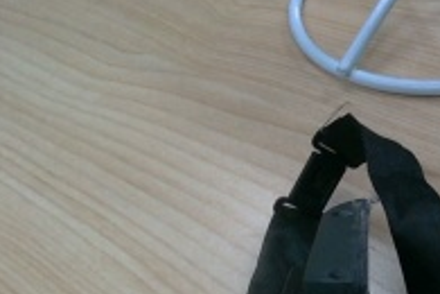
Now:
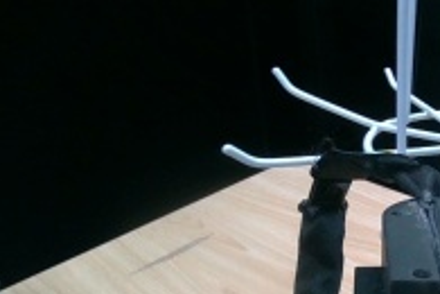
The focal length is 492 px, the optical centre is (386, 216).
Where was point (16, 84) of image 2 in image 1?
out of view
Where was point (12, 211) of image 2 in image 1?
out of view
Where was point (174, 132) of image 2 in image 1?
out of view
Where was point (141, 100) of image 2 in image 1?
out of view
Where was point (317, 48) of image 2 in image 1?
out of view
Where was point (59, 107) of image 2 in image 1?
out of view
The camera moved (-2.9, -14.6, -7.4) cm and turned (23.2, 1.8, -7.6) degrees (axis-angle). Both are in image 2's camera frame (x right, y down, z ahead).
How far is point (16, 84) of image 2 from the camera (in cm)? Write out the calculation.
Same point in image 1: out of view, so can't triangulate
Estimated depth ≈ 82.9 cm
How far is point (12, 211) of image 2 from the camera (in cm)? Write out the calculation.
Same point in image 1: out of view, so can't triangulate
Estimated depth ≈ 88.0 cm
